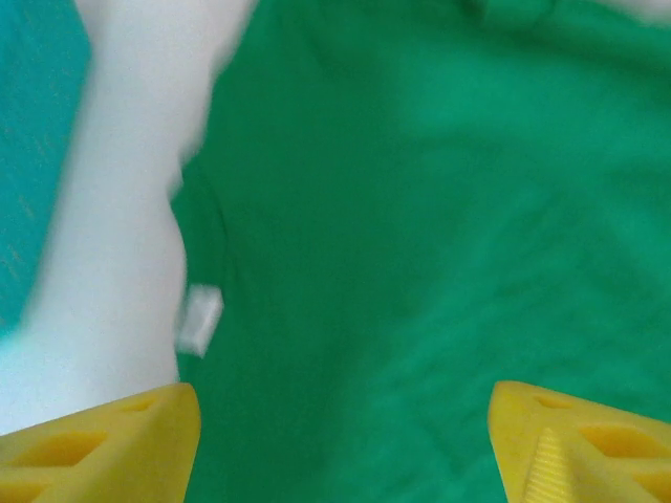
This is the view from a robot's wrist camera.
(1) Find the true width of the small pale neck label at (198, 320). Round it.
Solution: Probably around 2 cm.
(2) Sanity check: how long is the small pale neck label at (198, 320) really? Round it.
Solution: It's 4 cm long.
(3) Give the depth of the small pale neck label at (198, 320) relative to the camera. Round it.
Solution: Roughly 22 cm from the viewpoint.
